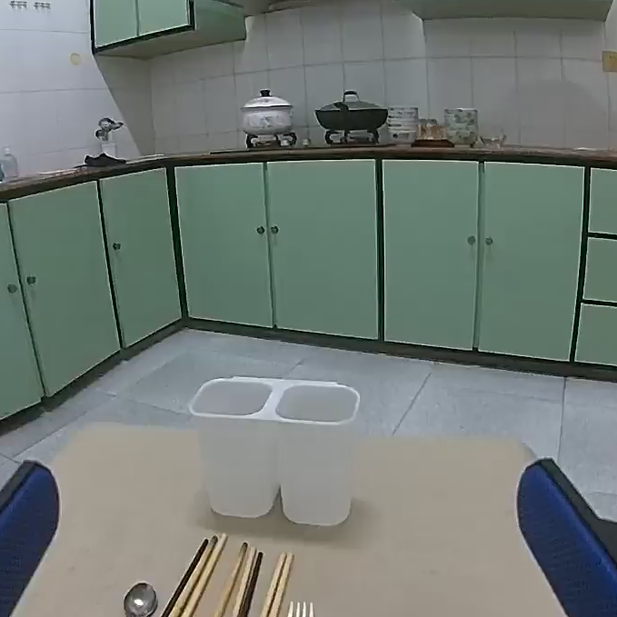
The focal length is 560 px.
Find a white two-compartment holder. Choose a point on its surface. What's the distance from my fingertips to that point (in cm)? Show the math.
Where the fingertips would meet: at (294, 466), depth ≈ 12.9 cm
White two-compartment holder: at (269, 433), depth ≈ 48.6 cm
Forward = object depth − fingertip depth = 48.6 − 12.9 = 35.7 cm
Right of the fingertips ≈ -1.9 cm
Down from the fingertips ≈ 7.0 cm
Total distance = √(forward² + right² + down²) = √(35.7² + (-1.9)² + 7.0²) = 36.4 cm
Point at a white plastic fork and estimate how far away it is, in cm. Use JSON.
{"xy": [299, 614], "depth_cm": 40.5}
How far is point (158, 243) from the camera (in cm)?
233.3
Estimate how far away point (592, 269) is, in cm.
167.1
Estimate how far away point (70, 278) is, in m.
1.881
